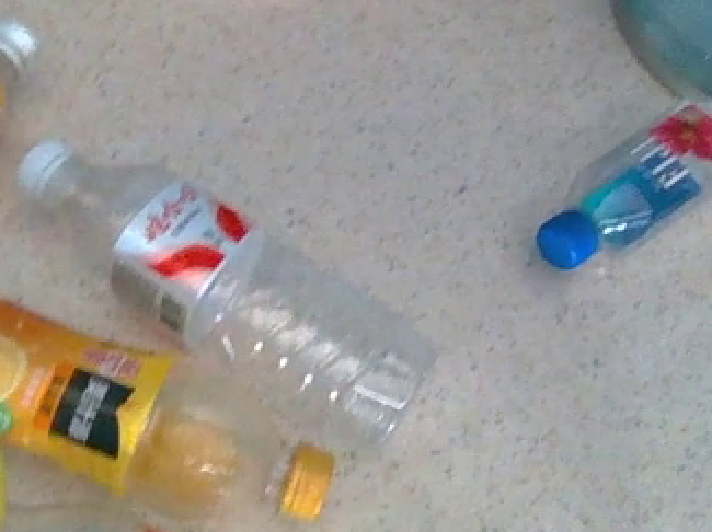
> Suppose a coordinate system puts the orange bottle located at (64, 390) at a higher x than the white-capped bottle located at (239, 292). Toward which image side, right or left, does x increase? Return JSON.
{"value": "left"}
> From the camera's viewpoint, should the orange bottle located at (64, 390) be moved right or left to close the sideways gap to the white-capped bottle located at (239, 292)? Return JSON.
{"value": "right"}
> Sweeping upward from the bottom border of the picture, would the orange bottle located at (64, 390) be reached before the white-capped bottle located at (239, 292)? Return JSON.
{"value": "yes"}
